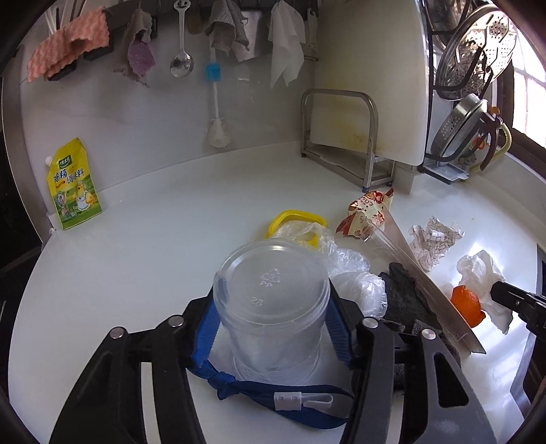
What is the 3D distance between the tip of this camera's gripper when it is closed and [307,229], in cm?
9.7

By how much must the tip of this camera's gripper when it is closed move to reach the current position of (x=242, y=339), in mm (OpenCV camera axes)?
(-15, 18, -41)

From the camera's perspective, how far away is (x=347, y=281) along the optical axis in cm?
13.1

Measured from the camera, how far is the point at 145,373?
0.118m

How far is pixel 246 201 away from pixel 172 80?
28.8 cm

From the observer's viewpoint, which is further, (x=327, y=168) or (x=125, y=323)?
(x=327, y=168)

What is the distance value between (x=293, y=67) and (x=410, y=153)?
253 mm

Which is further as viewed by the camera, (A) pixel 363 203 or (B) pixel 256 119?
(B) pixel 256 119

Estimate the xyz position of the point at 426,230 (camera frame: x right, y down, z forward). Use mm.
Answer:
(160, 2, 175)

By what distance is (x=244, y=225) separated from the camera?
0.278 metres

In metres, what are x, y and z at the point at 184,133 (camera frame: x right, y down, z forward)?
(-0.181, -0.195, 0.370)

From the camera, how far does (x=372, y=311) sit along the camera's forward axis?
0.119m

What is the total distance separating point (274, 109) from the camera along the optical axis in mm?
414

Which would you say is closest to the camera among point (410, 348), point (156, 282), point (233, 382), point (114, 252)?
point (410, 348)

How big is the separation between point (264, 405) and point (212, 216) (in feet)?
0.831

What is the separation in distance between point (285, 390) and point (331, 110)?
43.3 centimetres

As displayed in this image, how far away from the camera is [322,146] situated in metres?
0.453

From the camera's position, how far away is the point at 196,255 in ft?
0.766

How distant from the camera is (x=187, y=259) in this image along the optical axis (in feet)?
0.747

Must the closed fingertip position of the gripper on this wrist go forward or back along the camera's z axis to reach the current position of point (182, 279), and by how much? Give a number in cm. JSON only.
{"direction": "forward", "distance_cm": 7.4}

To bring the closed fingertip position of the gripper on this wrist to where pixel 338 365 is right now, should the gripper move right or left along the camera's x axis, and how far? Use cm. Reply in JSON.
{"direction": "right", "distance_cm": 5.0}

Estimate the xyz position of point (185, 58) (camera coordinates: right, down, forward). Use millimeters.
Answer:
(-154, -296, 251)

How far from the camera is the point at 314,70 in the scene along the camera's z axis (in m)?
0.371

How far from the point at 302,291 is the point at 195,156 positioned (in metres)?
0.409

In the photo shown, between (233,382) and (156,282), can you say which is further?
(156,282)

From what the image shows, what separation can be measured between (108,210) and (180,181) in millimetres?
179

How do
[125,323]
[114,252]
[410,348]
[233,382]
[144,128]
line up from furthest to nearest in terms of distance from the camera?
[144,128] → [114,252] → [125,323] → [233,382] → [410,348]
